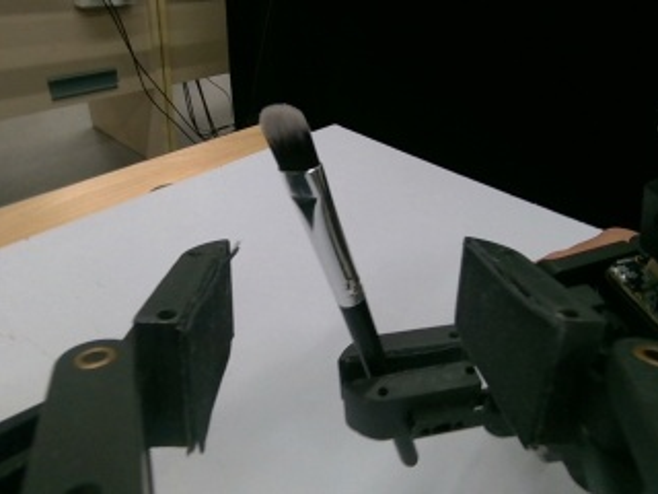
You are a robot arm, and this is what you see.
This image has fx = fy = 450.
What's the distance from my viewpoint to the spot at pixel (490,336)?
Maybe 0.094 meters.
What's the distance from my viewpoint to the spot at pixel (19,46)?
Maybe 1.137 meters.
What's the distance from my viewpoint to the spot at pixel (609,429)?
Maybe 0.069 meters.
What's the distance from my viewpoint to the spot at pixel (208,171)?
Maybe 0.463 meters.
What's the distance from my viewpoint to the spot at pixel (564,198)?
Maybe 0.981 meters.
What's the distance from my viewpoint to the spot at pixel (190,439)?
Maybe 0.072 meters.
